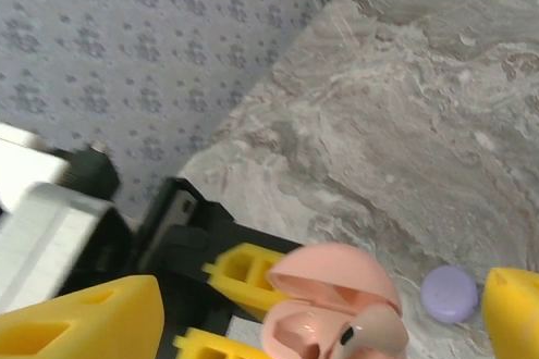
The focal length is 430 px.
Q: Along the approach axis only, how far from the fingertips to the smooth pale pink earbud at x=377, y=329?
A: 18 mm in the pointing direction.
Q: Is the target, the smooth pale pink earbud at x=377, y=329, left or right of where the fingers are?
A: Pretty sure it's right.
